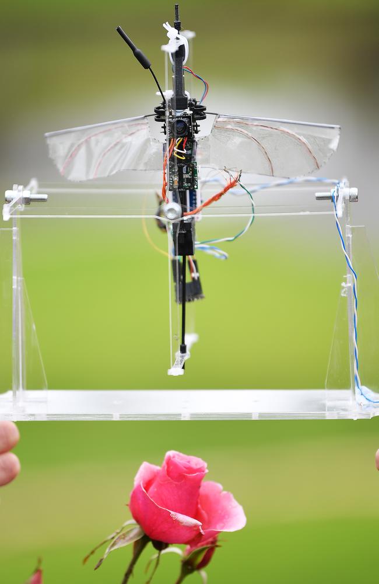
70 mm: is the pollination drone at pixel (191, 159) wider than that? yes
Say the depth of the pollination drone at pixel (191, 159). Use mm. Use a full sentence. The camera is separated from the pollination drone at pixel (191, 159) by 501 mm.
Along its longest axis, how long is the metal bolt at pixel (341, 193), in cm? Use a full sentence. In the real world, the longest dimension of the metal bolt at pixel (341, 193) is about 2.1 cm.
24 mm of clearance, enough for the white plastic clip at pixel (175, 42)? yes
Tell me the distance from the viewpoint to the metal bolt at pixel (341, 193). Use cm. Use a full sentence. The depth of the metal bolt at pixel (341, 193) is 50.6 cm.
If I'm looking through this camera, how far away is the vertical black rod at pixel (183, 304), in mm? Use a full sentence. The vertical black rod at pixel (183, 304) appears at a camera distance of 516 mm.
